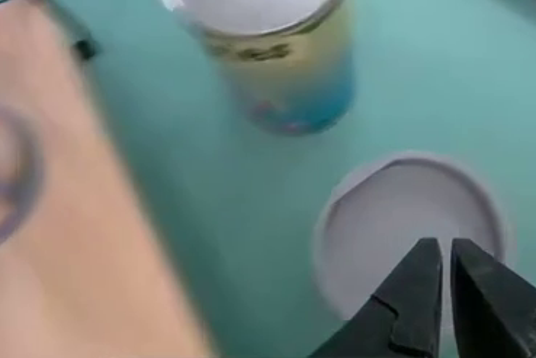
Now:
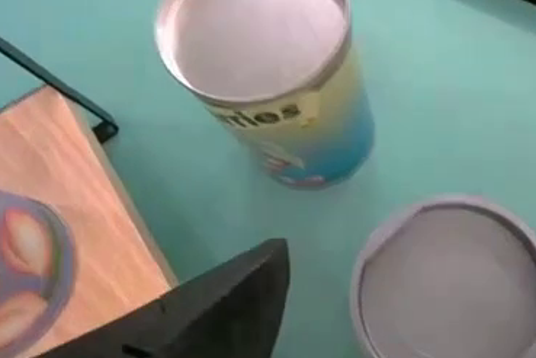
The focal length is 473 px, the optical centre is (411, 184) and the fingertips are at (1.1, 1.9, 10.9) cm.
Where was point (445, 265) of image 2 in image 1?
[407, 213]
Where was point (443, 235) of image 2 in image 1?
[410, 186]
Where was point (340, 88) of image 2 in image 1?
[328, 37]
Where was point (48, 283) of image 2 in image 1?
[13, 190]
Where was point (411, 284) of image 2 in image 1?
[375, 227]
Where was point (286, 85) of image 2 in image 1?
[277, 24]
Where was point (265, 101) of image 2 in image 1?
[253, 37]
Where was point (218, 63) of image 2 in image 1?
out of view
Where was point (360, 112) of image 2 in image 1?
[344, 67]
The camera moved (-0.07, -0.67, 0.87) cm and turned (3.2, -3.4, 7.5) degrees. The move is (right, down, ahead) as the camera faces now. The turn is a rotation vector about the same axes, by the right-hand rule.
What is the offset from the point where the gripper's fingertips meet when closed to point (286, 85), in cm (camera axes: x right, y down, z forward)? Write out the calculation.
Same point in image 1: (277, 24)
Lens distortion: small
With the camera's turn undone = (277, 24) rotated by (-3.2, 3.4, -7.5) degrees = (291, 71)
Shift in y = 71 - 85 = -14 px
Pixels from centre = 71 - 184 = -113 px
Depth = (focal length * move down - pixels from centre * move ahead) / shift = (473 * (-0.67) - (-113) * 0.87) / (-14) = (-316.91 - (-98.31)) / (-14) = -218.6 / (-14) = 15.6 cm
Right of the camera = (x - centre x) * depth / focal length = (286 - 411) * 15.6 / 473 = -4.1 cm
Down from the camera = (y - centre y) * depth / focal length = (85 - 184) * 15.6 / 473 = -3.3 cm
Offset = (right, down, depth) - fingertips = (-4.1, -3.3, 15.6) - (1.1, 1.9, 10.9) = (-5.2, -5.2, 4.7) cm
Would closing now pinch that exact spot? no
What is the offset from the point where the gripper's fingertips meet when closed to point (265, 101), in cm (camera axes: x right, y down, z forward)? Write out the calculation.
Same point in image 1: (253, 37)
Lens distortion: small
With the camera's turn undone = (253, 37) rotated by (-3.2, 3.4, -7.5) degrees = (270, 87)
Shift in y = 87 - 101 = -14 px
Pixels from centre = 87 - 184 = -97 px
Depth = (focal length * move down - pixels from centre * move ahead) / shift = (473 * (-0.67) - (-97) * 0.87) / (-14) = (-316.91 - (-84.39)) / (-14) = -232.52 / (-14) = 16.6 cm
Right of the camera = (x - centre x) * depth / focal length = (265 - 411) * 16.6 / 473 = -5.1 cm
Down from the camera = (y - centre y) * depth / focal length = (101 - 184) * 16.6 / 473 = -2.9 cm
Offset = (right, down, depth) - fingertips = (-5.1, -2.9, 16.6) - (1.1, 1.9, 10.9) = (-6.2, -4.8, 5.7) cm
Would closing now pinch that exact spot? no
